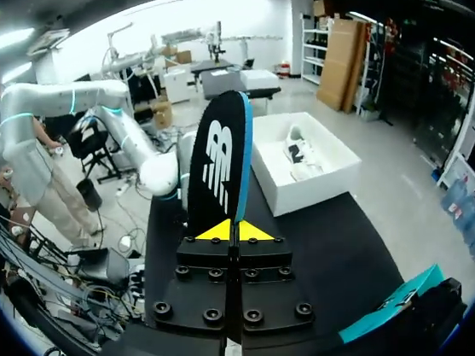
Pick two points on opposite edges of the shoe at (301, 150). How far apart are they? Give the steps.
True size ≈ 10.0 cm
Endpoints: (288, 157), (312, 146)
Apparent size = √((312 - 288)² + (157 - 146)²) = 26 px
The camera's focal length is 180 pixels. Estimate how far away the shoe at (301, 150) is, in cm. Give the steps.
Distance = focal length × true size / apparent size = 180 × 10.0 / 26 = 69.2 cm
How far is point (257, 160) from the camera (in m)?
0.595
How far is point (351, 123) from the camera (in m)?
2.506
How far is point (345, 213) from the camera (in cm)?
48.8
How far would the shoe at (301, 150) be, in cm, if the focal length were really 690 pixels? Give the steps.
Distance = focal length × true size / apparent size = 690 × 10.0 / 26 = 265.4 cm
